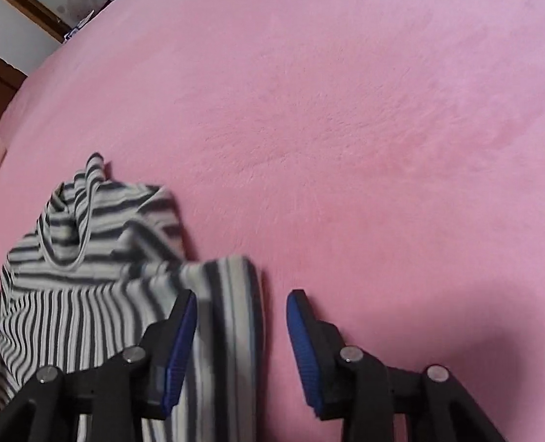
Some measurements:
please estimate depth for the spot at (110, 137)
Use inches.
10.7 inches

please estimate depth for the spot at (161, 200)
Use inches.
6.8 inches

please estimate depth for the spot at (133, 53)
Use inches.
14.4 inches

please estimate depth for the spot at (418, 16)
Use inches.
5.9 inches

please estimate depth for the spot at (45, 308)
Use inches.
8.3 inches

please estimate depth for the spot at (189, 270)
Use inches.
5.5 inches

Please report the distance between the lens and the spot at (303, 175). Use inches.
5.8 inches

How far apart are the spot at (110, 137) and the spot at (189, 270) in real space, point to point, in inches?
8.6 inches

